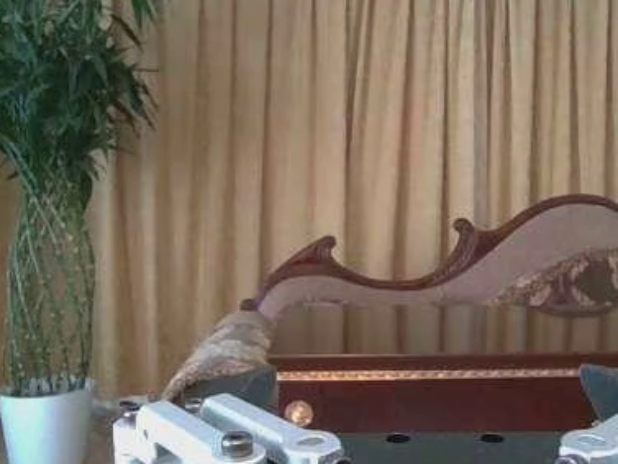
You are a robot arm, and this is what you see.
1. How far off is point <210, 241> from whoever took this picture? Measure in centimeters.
Its depth is about 316.1 centimeters.
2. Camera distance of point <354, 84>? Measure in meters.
Its depth is about 3.122 meters.
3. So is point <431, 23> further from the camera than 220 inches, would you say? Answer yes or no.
No
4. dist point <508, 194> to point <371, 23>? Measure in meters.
I get 1.084 meters.
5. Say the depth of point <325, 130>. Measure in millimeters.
The camera is 3120 millimeters from point <325, 130>.
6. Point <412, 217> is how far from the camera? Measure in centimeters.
315.3 centimeters from the camera.
